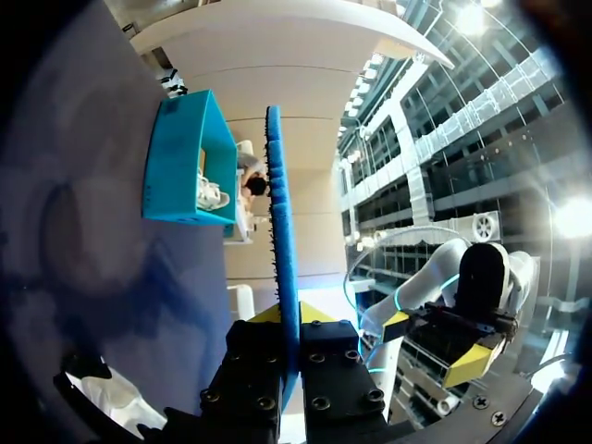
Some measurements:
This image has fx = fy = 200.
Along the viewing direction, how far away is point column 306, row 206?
That's 2.619 meters.

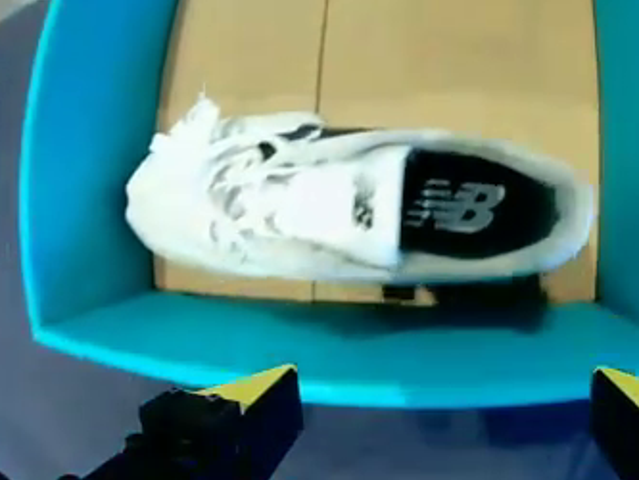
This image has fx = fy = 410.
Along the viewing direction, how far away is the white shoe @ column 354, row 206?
That's 0.174 meters.

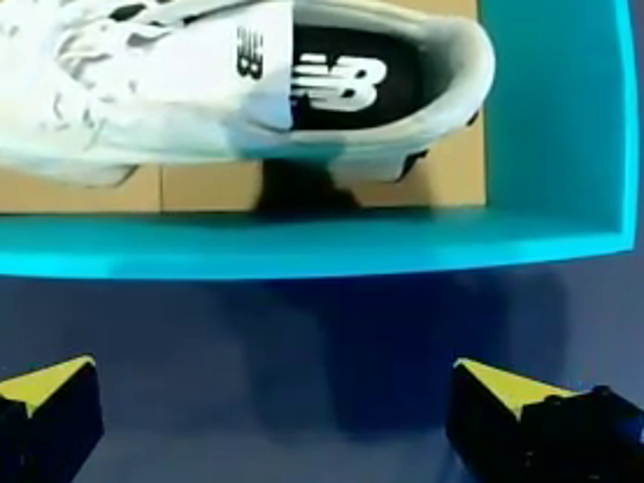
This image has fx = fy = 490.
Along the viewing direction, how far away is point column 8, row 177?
That's 0.262 meters.

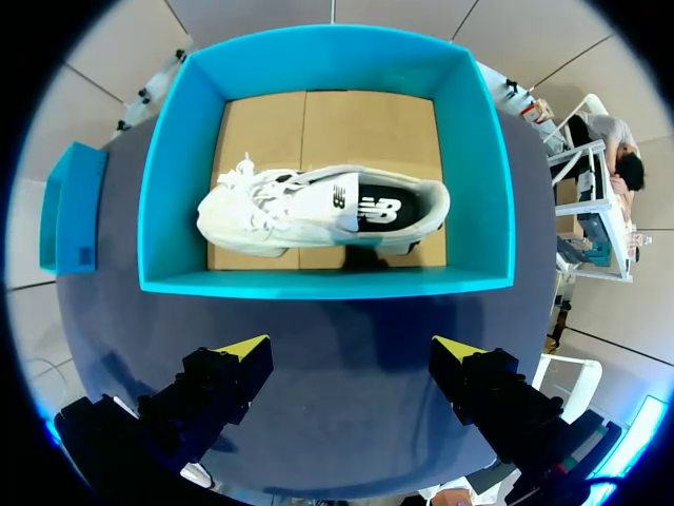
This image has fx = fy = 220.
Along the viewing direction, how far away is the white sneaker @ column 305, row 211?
That's 0.191 meters.

